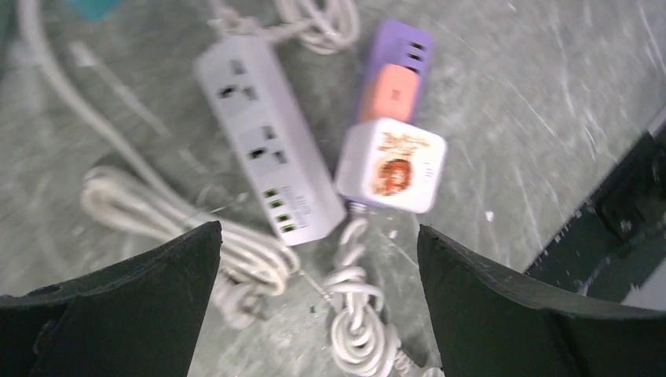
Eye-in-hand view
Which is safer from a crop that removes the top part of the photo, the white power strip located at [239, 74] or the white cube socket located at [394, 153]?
the white cube socket
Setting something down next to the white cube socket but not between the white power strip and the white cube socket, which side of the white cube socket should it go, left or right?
right
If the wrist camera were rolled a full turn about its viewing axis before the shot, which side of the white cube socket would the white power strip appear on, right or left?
left
